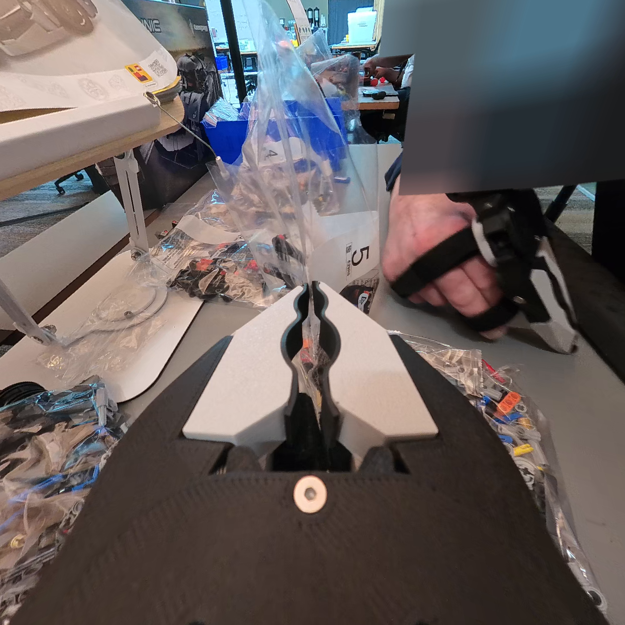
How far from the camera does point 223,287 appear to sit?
1.003 ft

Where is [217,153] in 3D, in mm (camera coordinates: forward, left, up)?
(561, 204, 340)

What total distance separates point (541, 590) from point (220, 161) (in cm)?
34.2

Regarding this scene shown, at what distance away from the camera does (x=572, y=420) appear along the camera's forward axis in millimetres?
198

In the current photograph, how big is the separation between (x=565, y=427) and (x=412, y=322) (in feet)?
0.448

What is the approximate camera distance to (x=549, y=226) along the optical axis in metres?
0.359

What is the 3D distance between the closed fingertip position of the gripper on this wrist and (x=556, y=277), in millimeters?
213

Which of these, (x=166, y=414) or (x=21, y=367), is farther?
(x=21, y=367)

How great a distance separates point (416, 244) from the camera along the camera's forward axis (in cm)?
22.3

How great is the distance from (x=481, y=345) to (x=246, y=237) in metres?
0.236

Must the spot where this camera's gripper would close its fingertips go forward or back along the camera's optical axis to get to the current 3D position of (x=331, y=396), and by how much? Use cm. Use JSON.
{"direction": "back", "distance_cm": 7.9}

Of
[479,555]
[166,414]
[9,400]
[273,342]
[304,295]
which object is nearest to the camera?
[479,555]

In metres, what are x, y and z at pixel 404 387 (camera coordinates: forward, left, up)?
(0.075, -0.026, -0.021)

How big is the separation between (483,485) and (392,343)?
4.5 centimetres

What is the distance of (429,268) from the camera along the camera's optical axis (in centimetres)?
21.4

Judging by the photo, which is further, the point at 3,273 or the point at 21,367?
the point at 3,273

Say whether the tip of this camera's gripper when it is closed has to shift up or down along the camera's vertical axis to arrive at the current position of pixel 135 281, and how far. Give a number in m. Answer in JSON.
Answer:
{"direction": "up", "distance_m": 0.022}

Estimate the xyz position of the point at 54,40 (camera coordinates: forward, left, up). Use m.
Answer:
(0.199, 0.195, 0.206)

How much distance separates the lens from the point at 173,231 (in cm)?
36.2

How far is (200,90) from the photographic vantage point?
0.567 metres

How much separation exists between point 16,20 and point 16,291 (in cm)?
29.3

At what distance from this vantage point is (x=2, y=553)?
0.137m

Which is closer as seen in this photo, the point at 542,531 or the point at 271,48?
the point at 542,531

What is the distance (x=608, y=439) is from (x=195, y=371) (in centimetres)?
28.0

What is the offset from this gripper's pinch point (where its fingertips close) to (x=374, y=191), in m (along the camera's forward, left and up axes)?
(0.030, -0.043, 0.068)

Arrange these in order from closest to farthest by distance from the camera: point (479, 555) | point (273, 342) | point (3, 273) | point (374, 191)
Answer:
point (479, 555) → point (273, 342) → point (374, 191) → point (3, 273)

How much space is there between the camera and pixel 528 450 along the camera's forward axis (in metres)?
0.177
